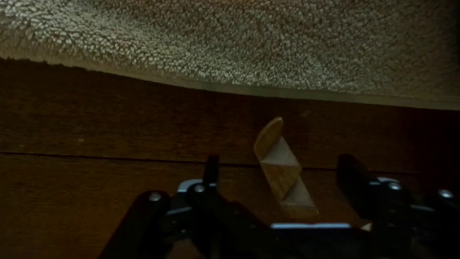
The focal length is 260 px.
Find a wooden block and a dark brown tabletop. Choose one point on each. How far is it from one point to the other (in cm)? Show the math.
Wooden block: at (282, 176), depth ≈ 18.2 cm
Dark brown tabletop: at (90, 118), depth ≈ 16.5 cm
Difference across the image ≈ 12.9 cm
Depth difference = 18.2 − 16.5 = 1.7 cm
Distance = √(difference across the image² + depth difference²) = √(12.9² + 1.7²) = 13.0 cm
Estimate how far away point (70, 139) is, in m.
0.17
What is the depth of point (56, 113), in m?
0.16
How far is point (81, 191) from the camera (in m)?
0.18
